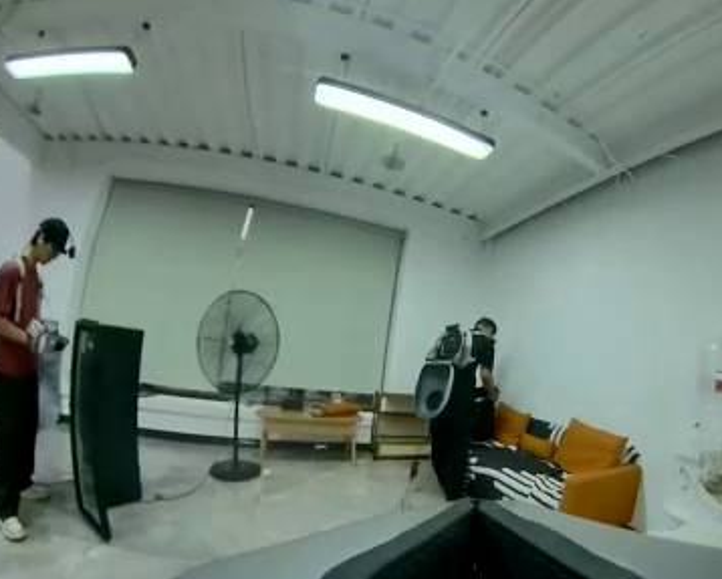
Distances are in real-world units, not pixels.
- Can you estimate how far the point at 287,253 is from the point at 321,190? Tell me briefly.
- I'd say 0.75 m.
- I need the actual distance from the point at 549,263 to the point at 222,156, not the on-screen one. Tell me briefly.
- Around 3.44 m.
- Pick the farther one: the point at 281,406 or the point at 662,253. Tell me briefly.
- The point at 281,406 is further away.
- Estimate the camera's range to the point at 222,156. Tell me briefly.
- It's about 3.27 m away.
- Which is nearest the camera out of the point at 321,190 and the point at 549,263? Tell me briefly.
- The point at 549,263 is closest.
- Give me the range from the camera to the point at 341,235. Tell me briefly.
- Roughly 3.57 m from the viewpoint.
